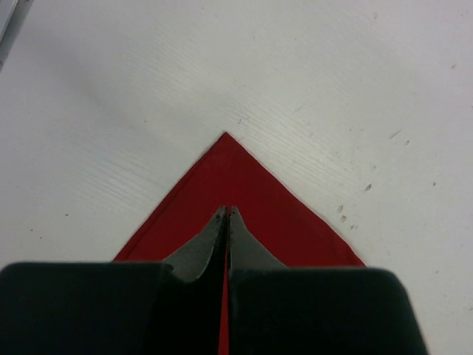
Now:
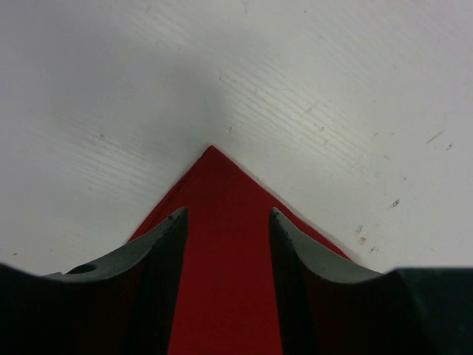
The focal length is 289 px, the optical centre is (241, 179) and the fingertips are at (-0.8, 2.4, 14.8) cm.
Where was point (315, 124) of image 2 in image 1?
[303, 120]
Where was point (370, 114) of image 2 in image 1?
[344, 114]
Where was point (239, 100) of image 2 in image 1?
[247, 100]
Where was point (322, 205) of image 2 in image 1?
[310, 186]
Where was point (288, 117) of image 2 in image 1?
[283, 113]
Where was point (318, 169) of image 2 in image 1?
[306, 156]
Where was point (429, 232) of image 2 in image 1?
[397, 214]
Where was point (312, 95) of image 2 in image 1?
[300, 98]
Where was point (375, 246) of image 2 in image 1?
[354, 224]
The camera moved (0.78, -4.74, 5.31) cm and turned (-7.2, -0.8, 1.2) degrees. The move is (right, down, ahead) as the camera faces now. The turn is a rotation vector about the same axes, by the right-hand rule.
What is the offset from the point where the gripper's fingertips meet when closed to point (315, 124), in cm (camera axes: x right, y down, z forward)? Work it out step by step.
In image 1: (303, 120)
Lens distortion: small
Corrected for the turn = (303, 120) rotated by (7.2, 0.8, -1.2) degrees = (308, 79)
Shift in y = 79 − 124 = -45 px
Pixels from centre = 79 − 179 = -100 px
Depth = (focal length × move down − pixels from centre × move ahead) ÷ shift = (289 × (-4.74) − (-100) × 5.31) ÷ (-45) = (-1369.86 − (-531)) ÷ (-45) = -838.86 ÷ (-45) = 18.6 cm
Right of the camera = (x − centre x) × depth ÷ focal length = (315 − 241) × 18.6 ÷ 289 = 4.8 cm
Down from the camera = (y − centre y) × depth ÷ focal length = (124 − 179) × 18.6 ÷ 289 = -3.5 cm
Offset = (right, down, depth) − fingertips = (4.8, -3.5, 18.6) − (-0.8, 2.4, 14.8) = (5.6, -5.9, 3.8) cm
If I closed now, would that point be between the fingertips? no
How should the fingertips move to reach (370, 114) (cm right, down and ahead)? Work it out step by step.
In image 1: (344, 114)
Lens distortion: small
Corrected for the turn = (344, 114) rotated by (7.2, 0.8, -1.2) degrees = (351, 72)
Shift in y = 72 − 114 = -42 px
Pixels from centre = 72 − 179 = -107 px
Depth = (focal length × move down − pixels from centre × move ahead) ÷ shift = (289 × (-4.74) − (-107) × 5.31) ÷ (-42) = (-1369.86 − (-568.17)) ÷ (-42) = -801.69 ÷ (-42) = 19.1 cm
Right of the camera = (x − centre x) × depth ÷ focal length = (370 − 241) × 19.1 ÷ 289 = 8.5 cm
Down from the camera = (y − centre y) × depth ÷ focal length = (114 − 179) × 19.1 ÷ 289 = -4.3 cm
Offset = (right, down, depth) − fingertips = (8.5, -4.3, 19.1) − (-0.8, 2.4, 14.8) = (9.3, -6.7, 4.3) cm
If I closed now, would that point be between the fingertips? no
